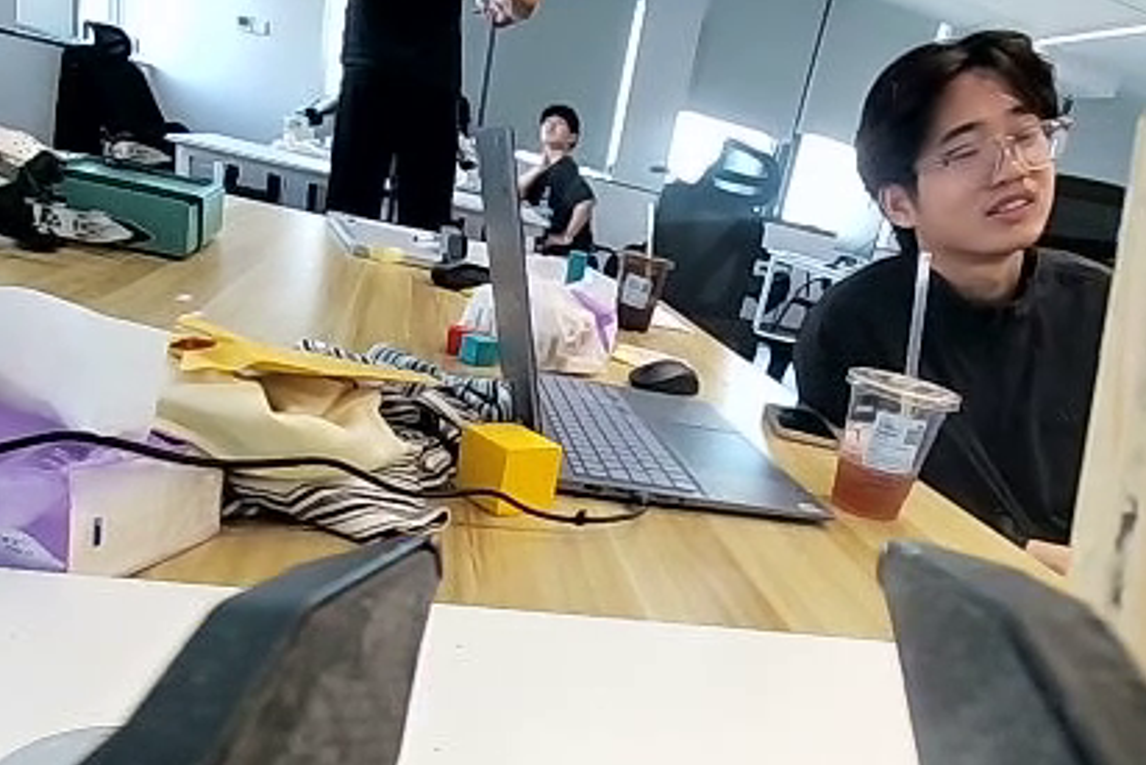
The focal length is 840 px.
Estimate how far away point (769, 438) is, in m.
0.817
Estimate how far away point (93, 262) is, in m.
0.817
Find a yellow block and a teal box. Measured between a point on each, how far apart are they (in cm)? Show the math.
Yellow block: pixel (510, 457), depth ≈ 50.3 cm
Teal box: pixel (140, 207), depth ≈ 89.4 cm
Difference across the image ≈ 53.0 cm
Depth difference = 89.4 - 50.3 = 39.1 cm
Total distance = sqrt(difference across the image^2 + depth difference^2) = sqrt(53.0^2 + 39.1^2) = 65.9 cm
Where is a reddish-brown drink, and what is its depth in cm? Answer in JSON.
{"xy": [877, 482], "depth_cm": 65.9}
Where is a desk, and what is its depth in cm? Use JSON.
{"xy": [638, 557], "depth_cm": 49.2}
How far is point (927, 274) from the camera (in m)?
0.972
